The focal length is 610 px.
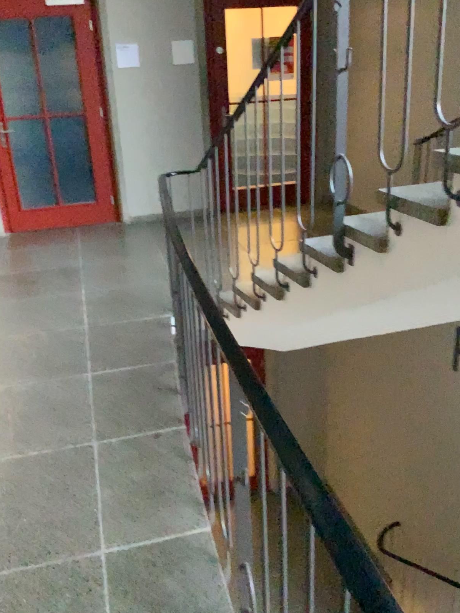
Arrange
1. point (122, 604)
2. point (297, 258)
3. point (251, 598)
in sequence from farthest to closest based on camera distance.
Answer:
1. point (297, 258)
2. point (122, 604)
3. point (251, 598)

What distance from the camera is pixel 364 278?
236 cm

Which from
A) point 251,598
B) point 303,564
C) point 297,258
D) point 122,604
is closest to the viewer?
point 303,564

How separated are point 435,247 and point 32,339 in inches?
106

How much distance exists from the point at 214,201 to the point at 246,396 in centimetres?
227

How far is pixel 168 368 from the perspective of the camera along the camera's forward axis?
3413mm

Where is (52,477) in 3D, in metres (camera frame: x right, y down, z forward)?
(-0.73, 0.70, 2.50)

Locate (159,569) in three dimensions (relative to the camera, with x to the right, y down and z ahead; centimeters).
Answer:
(-23, 87, 201)

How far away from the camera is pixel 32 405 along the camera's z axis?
3.05 metres

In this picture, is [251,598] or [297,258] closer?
[251,598]

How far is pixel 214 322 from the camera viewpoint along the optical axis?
2.04 metres

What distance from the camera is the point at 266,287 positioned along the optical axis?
327cm

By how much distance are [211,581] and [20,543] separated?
705mm

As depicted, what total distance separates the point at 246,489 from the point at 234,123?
2.07 m

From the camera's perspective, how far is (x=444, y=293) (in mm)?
2080

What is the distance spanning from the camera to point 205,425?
2.20 meters

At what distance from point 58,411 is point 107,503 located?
79cm

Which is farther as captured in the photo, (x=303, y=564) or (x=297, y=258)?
(x=297, y=258)

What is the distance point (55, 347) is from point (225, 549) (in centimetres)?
205

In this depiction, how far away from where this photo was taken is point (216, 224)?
3665mm

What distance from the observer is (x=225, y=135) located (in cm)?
324

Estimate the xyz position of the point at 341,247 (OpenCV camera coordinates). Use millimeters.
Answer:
(434, -232, 2404)
